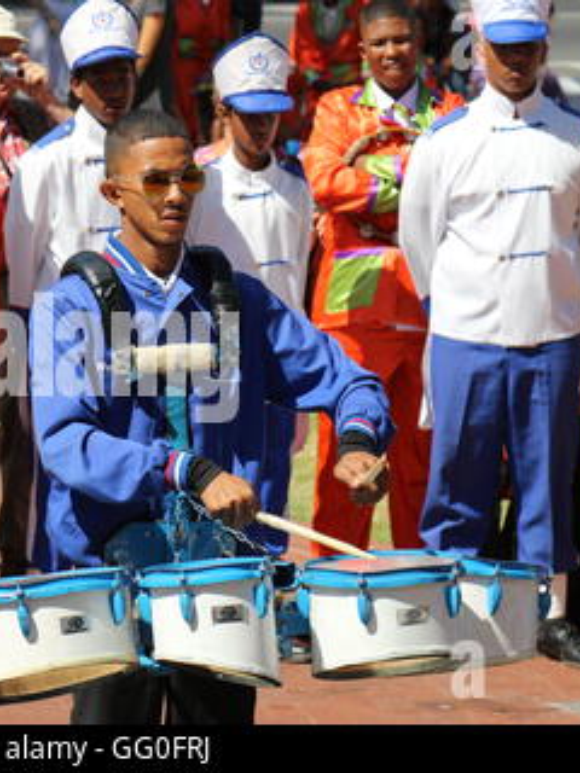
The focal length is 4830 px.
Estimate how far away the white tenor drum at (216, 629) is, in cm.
1059.9
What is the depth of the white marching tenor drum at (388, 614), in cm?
1065.4
